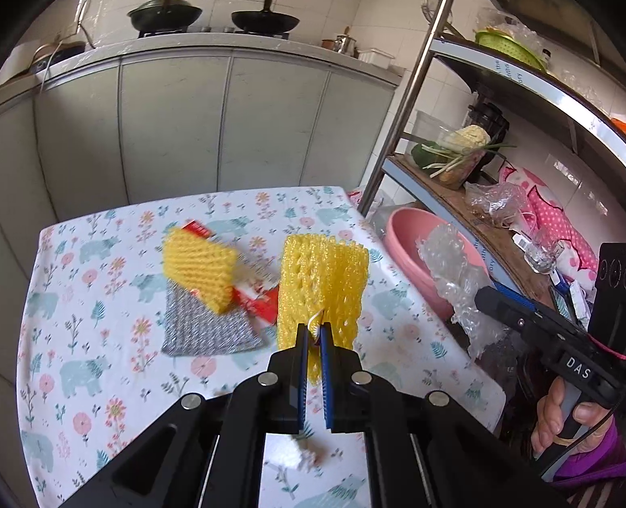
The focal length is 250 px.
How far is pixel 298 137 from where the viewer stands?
0.999 metres

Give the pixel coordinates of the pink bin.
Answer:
(401, 233)

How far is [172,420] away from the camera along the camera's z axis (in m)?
0.052

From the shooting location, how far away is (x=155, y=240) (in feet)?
0.875

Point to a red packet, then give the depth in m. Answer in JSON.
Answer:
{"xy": [256, 297], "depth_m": 0.218}

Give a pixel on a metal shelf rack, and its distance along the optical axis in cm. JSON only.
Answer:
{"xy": [409, 94], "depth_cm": 52.7}

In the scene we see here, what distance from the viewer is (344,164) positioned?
121.1cm

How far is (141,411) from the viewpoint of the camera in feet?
0.443

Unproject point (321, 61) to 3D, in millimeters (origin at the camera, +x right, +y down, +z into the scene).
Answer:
(32, -765, 763)

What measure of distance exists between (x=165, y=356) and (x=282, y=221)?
0.239 meters

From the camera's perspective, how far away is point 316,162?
1.134 m

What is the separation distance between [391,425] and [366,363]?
18.6cm

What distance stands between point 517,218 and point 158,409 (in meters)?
0.794

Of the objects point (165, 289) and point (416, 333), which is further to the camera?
point (416, 333)

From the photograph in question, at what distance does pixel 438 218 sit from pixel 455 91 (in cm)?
71.3

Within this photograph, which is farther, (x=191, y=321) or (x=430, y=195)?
(x=430, y=195)

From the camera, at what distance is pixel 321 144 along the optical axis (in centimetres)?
107.0

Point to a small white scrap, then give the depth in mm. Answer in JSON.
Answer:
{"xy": [305, 459], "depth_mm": 145}

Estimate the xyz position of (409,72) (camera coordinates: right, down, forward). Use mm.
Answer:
(449, -872, 884)

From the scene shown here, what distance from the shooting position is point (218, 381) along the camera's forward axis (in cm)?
17.8

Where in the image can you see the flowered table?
(94, 358)

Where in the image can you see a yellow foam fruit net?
(321,293)

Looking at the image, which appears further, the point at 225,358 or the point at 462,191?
the point at 462,191
